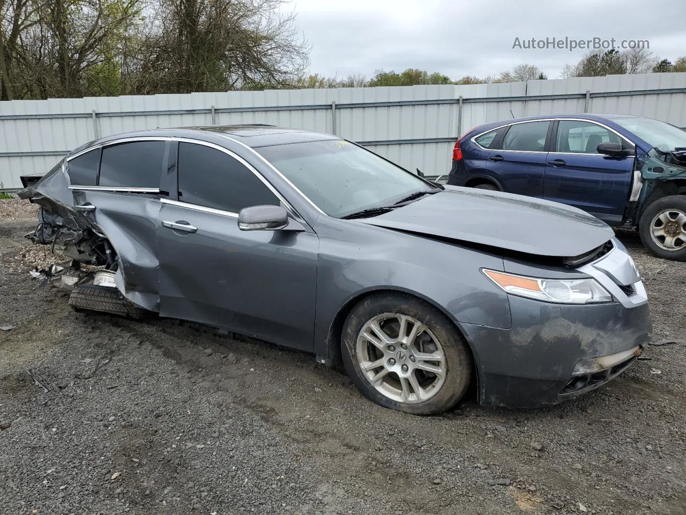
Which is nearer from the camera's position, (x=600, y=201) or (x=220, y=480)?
(x=220, y=480)

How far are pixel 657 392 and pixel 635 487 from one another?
0.99 metres

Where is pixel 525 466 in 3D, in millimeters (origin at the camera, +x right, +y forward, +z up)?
(874, 2492, -999)

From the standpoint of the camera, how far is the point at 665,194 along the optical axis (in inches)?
237

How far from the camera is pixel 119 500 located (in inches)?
93.1

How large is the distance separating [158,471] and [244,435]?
0.46 meters

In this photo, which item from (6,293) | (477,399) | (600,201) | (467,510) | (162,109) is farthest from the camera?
(162,109)

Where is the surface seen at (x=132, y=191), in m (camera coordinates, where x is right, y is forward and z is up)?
(-1.64, 4.04, 0.51)

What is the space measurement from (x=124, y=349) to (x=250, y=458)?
1874mm

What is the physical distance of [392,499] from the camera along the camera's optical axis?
2312mm

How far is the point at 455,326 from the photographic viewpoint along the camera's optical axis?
2691 mm

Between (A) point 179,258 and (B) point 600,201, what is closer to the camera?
(A) point 179,258

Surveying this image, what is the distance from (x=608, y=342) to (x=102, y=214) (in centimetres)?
372

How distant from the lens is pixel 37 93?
18125mm

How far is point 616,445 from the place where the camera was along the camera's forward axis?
2623 millimetres

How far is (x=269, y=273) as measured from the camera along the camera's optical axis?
323cm

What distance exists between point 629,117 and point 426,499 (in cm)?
620

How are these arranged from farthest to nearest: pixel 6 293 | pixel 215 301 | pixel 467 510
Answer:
pixel 6 293
pixel 215 301
pixel 467 510

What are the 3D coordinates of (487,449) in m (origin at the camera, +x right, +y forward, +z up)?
(0.73, 2.63, -0.97)

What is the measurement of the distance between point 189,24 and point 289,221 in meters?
16.7

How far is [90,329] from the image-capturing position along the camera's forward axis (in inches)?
174

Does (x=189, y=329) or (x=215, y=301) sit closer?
(x=215, y=301)

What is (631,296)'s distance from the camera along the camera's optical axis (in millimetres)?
2816
